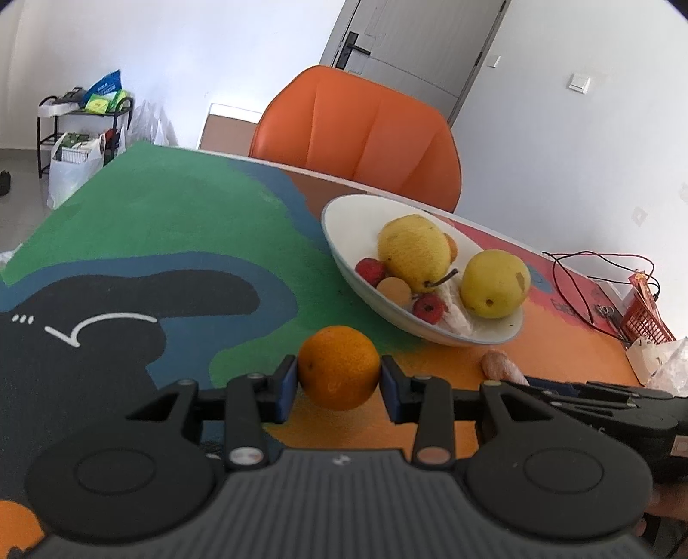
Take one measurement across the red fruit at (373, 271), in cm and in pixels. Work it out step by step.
Physical size ≈ 2.2 cm
Endpoints: (361, 259), (381, 279)
Size in the image = √((381 − 361)² + (279 − 259)²) = 28 px
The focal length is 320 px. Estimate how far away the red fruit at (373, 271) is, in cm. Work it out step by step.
Depth = focal length × physical size / size in the image = 320 × 2.2 / 28 = 25.1 cm
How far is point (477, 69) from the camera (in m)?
1.466
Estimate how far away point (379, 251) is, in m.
0.258
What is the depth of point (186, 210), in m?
0.263
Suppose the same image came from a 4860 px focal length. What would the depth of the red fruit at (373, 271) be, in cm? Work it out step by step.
Depth = focal length × physical size / size in the image = 4860 × 2.2 / 28 = 381.9 cm
